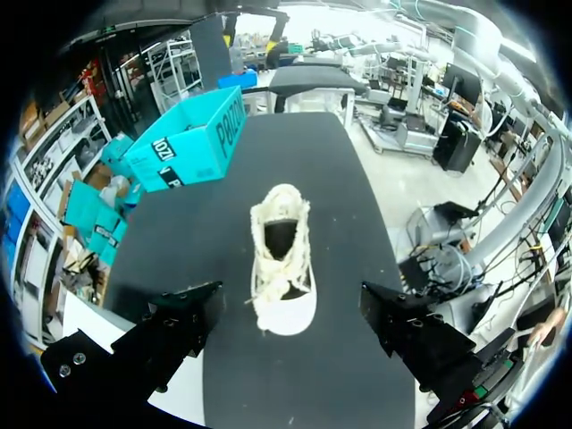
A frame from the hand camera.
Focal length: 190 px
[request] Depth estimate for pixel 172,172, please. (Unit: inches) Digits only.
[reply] 16.6
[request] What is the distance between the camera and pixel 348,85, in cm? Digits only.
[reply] 107.7
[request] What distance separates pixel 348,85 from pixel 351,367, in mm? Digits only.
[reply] 1522
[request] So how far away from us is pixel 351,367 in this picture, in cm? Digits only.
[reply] 21.4
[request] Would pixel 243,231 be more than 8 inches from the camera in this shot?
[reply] Yes.
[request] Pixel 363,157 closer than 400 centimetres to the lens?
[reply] Yes.
